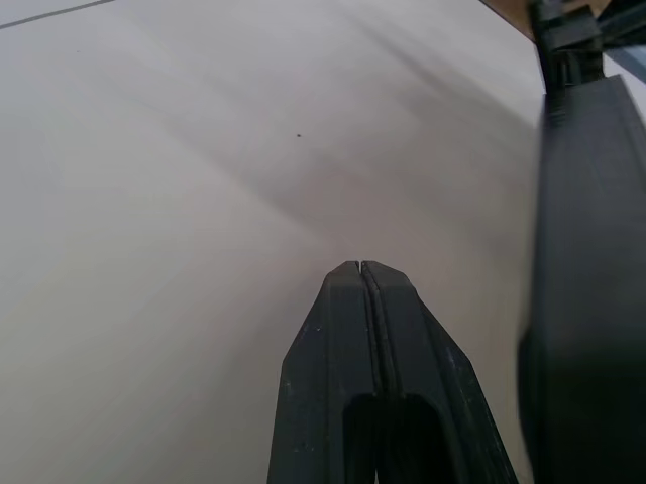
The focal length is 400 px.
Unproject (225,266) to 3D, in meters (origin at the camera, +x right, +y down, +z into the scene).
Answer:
(-0.023, 0.005, 0.096)

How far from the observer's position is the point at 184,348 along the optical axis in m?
0.081

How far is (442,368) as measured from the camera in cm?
6.3

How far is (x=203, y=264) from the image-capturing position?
0.094 metres

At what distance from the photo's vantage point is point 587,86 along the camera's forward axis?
0.476ft

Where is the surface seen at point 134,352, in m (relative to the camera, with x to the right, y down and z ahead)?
(-0.037, 0.021, 0.078)

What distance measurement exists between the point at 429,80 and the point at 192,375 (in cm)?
18.9

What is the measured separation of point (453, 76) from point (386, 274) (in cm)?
18.3

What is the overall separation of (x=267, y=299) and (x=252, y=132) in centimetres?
6.1

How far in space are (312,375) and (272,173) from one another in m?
0.074

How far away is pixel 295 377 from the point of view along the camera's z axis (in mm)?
63

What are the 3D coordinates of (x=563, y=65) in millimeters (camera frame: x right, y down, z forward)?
(94, -70, 154)

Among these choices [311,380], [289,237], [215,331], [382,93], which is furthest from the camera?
[382,93]

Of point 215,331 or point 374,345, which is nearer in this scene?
point 374,345

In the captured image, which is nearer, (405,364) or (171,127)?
(405,364)

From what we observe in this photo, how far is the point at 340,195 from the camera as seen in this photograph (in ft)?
0.420

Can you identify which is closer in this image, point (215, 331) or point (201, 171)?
point (215, 331)

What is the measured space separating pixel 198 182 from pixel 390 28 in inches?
6.75

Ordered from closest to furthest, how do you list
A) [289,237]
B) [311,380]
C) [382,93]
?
[311,380]
[289,237]
[382,93]

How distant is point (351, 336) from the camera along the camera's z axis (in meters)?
0.066

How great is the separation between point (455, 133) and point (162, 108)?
0.127 metres

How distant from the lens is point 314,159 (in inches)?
5.22

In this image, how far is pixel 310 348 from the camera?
0.066 meters
